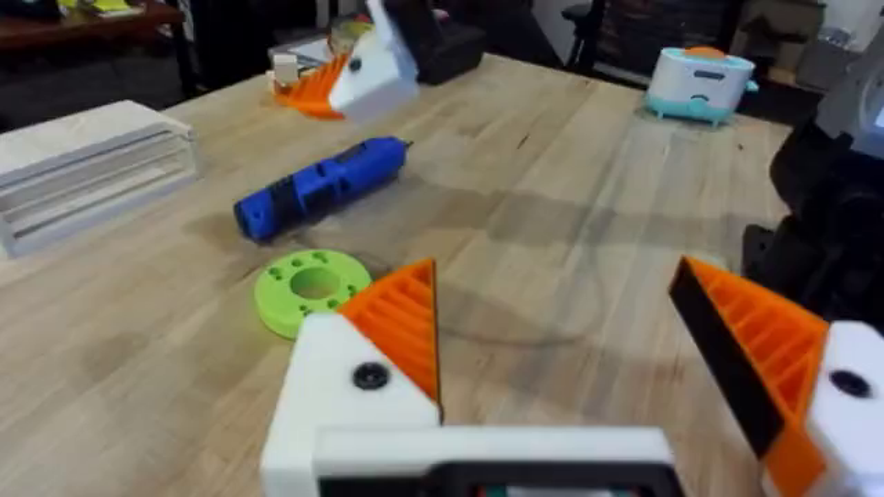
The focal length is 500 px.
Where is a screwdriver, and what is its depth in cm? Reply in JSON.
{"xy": [325, 182], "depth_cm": 47.4}
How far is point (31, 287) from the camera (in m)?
0.38
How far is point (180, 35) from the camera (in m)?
2.41
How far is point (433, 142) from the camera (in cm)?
64.4
